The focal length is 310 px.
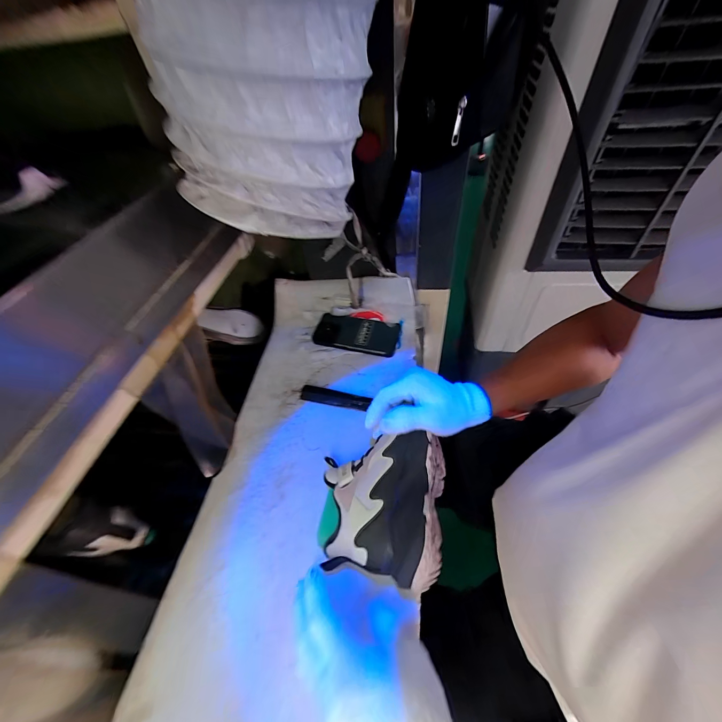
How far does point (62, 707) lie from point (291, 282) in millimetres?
624

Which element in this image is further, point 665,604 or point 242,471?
point 242,471

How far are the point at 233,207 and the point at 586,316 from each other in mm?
474

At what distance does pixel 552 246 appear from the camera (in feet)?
1.98

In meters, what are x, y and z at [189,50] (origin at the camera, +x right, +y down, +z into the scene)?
(-0.133, -0.241, 0.238)

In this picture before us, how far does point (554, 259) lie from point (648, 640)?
0.61 m

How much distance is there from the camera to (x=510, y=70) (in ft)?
1.11

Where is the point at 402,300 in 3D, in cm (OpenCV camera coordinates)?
(8.2, -12.0, 60.8)

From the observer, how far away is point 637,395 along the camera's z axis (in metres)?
0.22

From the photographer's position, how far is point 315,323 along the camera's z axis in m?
0.65

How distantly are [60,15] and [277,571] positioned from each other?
64.8cm

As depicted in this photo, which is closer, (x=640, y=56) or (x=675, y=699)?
(x=675, y=699)

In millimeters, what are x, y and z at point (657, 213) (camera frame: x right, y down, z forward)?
(517, -257, 534)

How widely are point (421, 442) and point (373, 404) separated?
0.08 meters

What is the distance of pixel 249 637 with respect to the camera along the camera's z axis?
334mm

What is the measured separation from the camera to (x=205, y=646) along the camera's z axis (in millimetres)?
332

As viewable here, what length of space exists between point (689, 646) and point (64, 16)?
703 mm

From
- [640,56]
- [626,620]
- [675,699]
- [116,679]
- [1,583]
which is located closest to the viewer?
[675,699]

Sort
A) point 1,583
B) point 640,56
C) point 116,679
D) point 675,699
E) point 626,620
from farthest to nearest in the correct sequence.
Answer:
point 640,56
point 116,679
point 1,583
point 626,620
point 675,699

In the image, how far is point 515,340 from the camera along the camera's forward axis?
2.635ft

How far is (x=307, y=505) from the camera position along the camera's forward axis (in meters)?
0.42

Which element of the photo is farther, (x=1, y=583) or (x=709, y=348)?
(x=1, y=583)

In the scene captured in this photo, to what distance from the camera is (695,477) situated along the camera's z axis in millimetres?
162
